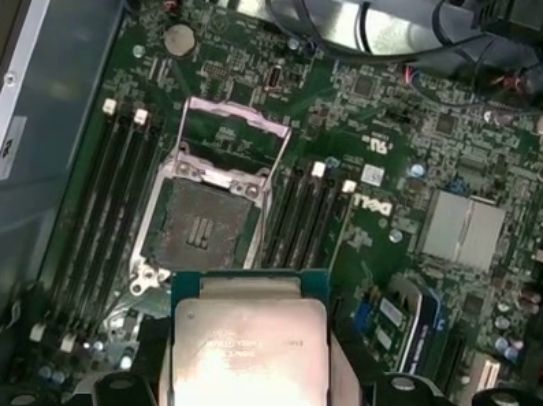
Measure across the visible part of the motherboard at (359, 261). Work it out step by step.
Actual size ≈ 30.7 cm
Edges: (73, 176), (534, 314)
Size in the image = √((534 - 73)² + (314 - 176)²) = 481 px
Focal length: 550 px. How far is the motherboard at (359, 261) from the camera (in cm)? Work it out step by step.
Distance = focal length × actual size / size in the image = 550 × 30.7 / 481 = 35.1 cm
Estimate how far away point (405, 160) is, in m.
0.351
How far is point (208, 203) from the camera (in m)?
0.348
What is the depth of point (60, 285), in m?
0.347
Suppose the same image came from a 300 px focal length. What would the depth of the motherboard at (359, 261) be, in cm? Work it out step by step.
Distance = focal length × actual size / size in the image = 300 × 30.7 / 481 = 19.1 cm
